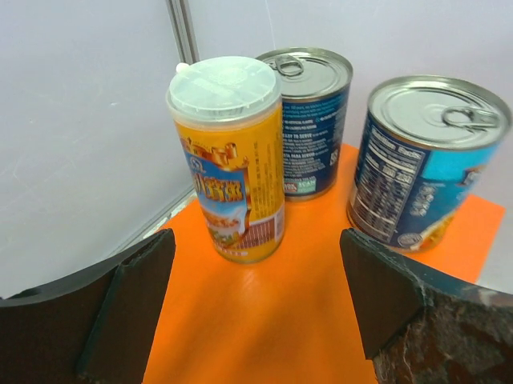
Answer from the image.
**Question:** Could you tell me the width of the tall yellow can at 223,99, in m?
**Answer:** ~0.057 meters.

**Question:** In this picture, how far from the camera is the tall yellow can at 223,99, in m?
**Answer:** ~0.158 meters.

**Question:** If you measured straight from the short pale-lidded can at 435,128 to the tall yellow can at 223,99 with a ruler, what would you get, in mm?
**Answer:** ~127 millimeters.

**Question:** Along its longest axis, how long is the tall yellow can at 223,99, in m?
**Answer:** ~0.146 meters.

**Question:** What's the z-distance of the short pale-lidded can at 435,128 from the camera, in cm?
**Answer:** ~18.7 centimeters.

